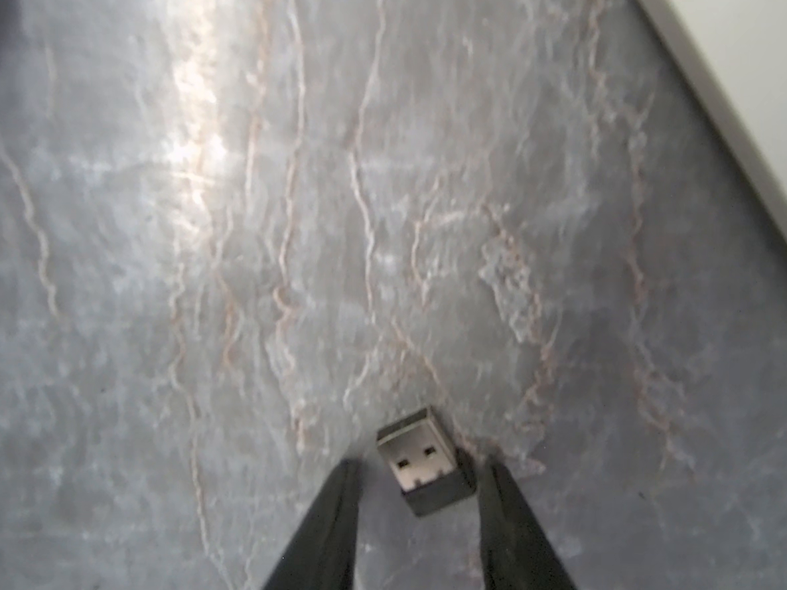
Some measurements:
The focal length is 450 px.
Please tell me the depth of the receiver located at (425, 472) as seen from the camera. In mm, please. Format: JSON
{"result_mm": 91}

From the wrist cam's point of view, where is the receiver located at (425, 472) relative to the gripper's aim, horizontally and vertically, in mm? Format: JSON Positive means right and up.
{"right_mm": 2, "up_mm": 8}

